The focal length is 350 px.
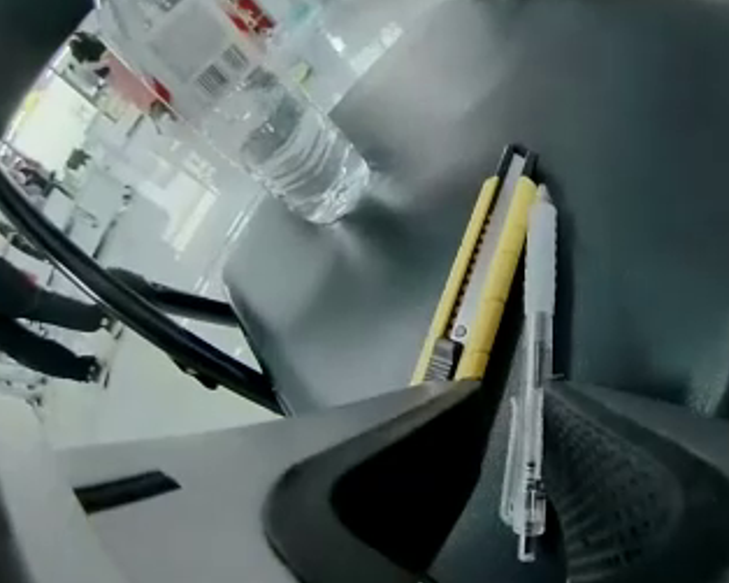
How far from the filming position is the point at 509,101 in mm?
181

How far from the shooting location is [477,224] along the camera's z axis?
0.152 metres

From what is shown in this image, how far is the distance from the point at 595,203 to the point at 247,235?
0.990ft

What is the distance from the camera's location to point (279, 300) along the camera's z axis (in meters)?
0.267

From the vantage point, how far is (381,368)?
184 millimetres

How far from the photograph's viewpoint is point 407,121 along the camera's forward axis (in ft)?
0.794

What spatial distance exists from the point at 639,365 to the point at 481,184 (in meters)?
0.120

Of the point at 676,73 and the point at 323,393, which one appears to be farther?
the point at 323,393

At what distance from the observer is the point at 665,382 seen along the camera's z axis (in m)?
0.093

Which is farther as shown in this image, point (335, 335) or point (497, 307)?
point (335, 335)

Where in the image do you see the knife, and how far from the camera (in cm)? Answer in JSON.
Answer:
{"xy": [474, 275], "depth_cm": 14.9}

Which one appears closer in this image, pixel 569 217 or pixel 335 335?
pixel 569 217

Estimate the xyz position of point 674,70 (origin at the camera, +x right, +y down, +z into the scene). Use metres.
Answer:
(0.154, -0.113, 0.108)

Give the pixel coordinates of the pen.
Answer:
[537,368]

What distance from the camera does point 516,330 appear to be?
5.60 inches

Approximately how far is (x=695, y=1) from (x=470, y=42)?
0.181 m

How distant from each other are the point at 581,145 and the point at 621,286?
7.8cm

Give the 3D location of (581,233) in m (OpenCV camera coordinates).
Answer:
(0.091, -0.022, 0.128)

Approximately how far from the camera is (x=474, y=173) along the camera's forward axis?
0.181m
